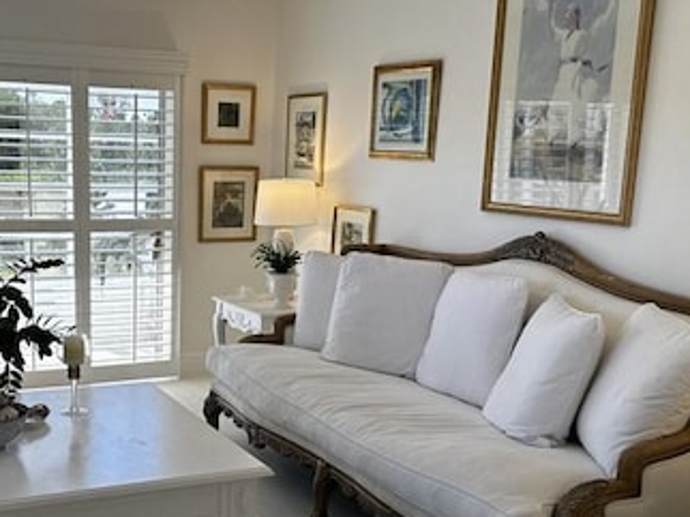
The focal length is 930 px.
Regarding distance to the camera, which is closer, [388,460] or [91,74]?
[388,460]

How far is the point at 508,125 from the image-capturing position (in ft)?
13.8

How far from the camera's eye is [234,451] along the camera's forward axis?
9.43ft

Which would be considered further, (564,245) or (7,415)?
(564,245)

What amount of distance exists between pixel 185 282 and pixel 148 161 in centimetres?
78

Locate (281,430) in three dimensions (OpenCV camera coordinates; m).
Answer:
(-0.26, 0.70, 3.75)

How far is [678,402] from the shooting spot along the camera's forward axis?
2.91m

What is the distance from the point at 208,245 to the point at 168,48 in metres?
1.20

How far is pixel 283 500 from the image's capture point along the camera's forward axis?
3.81 m

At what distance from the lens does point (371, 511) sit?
10.4 feet

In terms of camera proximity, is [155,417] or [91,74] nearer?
[155,417]

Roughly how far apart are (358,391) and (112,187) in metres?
2.41

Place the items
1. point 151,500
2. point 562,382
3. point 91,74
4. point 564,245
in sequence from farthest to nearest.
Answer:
point 91,74 → point 564,245 → point 562,382 → point 151,500

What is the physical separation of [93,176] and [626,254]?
119 inches

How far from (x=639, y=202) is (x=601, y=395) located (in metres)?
0.88

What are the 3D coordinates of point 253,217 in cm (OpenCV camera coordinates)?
(-57, -25, 579)

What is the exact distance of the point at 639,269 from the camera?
3.68m

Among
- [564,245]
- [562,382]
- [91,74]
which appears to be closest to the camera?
[562,382]

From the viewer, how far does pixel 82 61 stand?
17.0 feet

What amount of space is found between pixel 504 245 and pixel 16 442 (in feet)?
7.43

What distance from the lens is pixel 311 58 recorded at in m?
5.61

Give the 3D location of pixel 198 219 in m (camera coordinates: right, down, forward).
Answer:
(-0.91, -0.24, 5.74)

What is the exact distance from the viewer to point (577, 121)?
3.89 meters
